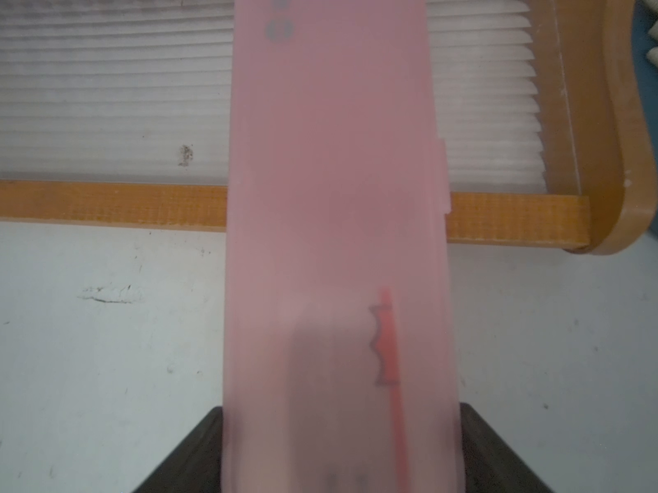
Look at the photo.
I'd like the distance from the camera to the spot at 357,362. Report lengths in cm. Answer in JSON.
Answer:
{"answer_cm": 8}
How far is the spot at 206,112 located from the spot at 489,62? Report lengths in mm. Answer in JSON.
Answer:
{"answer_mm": 142}
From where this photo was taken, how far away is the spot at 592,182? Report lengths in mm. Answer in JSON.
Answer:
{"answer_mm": 114}
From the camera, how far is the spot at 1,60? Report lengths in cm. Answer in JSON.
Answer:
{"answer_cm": 15}
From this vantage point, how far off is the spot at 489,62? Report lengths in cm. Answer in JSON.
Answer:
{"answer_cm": 14}
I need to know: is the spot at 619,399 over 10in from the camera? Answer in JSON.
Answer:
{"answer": false}
